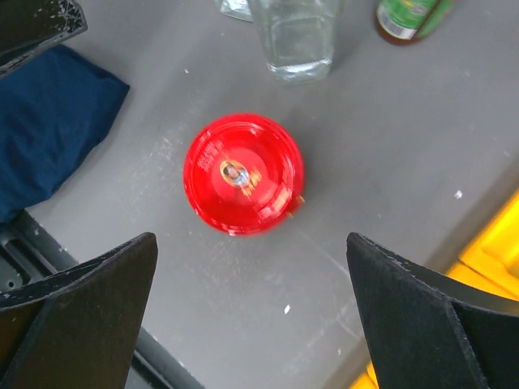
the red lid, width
2.5 in.
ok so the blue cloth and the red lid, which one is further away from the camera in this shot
The blue cloth.
